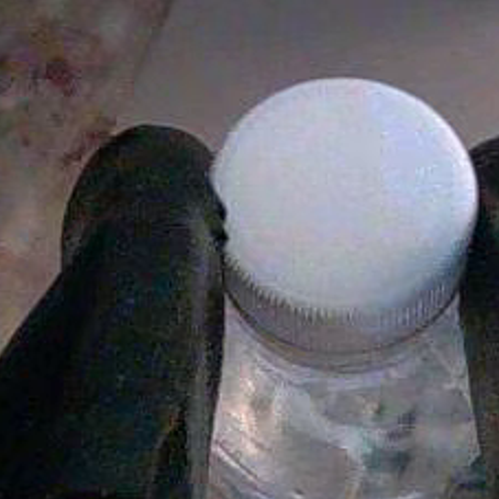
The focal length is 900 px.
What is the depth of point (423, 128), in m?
0.093
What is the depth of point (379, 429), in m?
0.115
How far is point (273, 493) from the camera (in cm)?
12.4
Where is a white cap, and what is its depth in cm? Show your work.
Pixel: (346, 181)
Endpoints: (331, 81), (366, 353)
Size in pixels = sqrt((366 - 331)^2 + (353 - 81)^2) = 274 px
Actual size: about 2.9 cm
Distance = focal length * actual size / size in pixels = 900 * 2.9 / 274 = 9.5 cm
